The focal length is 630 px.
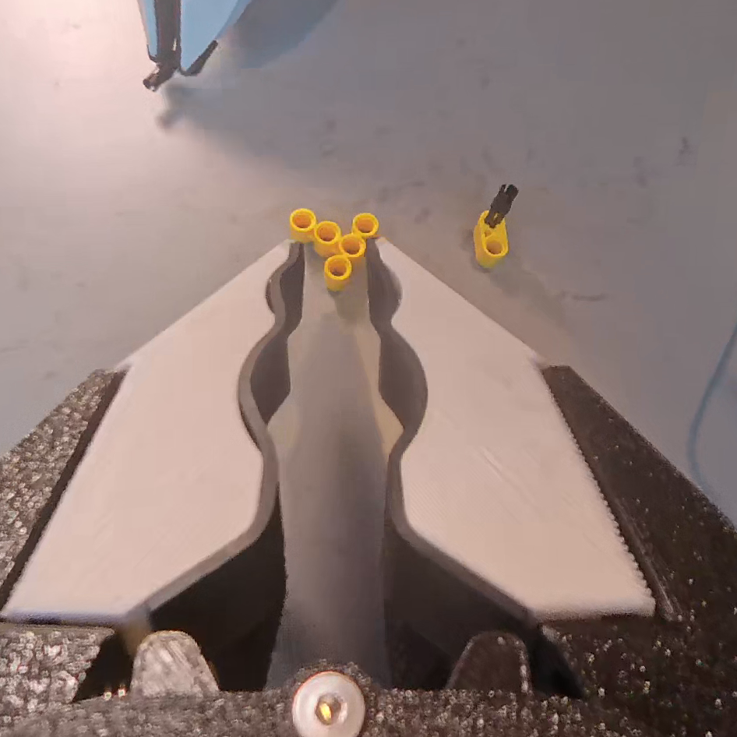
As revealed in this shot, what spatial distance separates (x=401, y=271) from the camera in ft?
0.40

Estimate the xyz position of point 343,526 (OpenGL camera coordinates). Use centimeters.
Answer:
(-0.7, -3.8, -15.9)

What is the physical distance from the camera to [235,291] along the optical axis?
0.11 m

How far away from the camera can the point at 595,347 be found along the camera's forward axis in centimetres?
18.1

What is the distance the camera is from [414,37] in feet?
0.69

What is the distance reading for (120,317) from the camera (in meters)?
0.17

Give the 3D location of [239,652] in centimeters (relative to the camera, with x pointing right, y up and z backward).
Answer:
(-3.0, -6.3, -14.6)

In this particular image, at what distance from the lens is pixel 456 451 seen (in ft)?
0.28

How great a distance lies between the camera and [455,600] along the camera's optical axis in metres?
0.07

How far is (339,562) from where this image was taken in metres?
0.16

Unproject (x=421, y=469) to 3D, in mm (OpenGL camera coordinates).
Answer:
(6, -12, -81)

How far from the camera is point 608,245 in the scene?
192 millimetres
